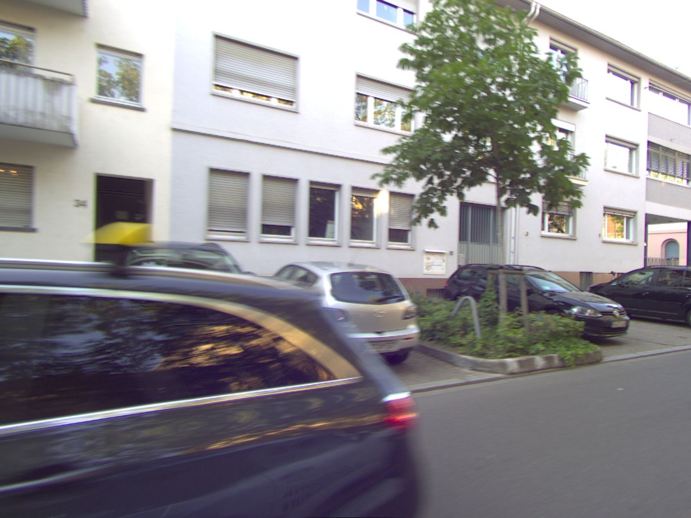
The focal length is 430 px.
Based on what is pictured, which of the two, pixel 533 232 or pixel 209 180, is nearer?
pixel 209 180

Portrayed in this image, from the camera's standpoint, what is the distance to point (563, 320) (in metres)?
7.43

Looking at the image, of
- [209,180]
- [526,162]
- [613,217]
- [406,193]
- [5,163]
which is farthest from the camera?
[613,217]

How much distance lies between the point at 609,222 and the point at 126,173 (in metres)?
21.2

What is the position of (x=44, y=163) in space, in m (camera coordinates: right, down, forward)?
(-6.29, -1.92, 9.00)

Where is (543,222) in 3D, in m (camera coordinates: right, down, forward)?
(8.01, -1.41, 17.09)

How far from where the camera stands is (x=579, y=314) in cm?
843

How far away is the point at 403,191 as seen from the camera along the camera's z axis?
44.7ft

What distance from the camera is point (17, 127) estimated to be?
8013 mm

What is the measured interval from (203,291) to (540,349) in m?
6.39

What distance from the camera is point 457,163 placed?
26.1ft

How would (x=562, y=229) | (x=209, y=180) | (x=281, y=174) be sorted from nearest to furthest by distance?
1. (x=209, y=180)
2. (x=281, y=174)
3. (x=562, y=229)

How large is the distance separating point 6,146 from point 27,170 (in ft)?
1.76

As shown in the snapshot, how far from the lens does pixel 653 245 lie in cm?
3440

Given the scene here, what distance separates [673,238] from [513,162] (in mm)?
34310

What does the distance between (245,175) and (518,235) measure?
412 inches

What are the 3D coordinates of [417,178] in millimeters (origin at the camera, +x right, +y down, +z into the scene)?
(1271, -1376, 7508)

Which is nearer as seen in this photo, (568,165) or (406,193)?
(568,165)

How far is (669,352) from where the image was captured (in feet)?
25.4

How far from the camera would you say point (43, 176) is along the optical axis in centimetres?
900

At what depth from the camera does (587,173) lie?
18.2m

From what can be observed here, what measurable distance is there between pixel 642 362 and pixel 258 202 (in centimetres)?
900

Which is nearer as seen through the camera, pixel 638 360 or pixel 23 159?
pixel 638 360
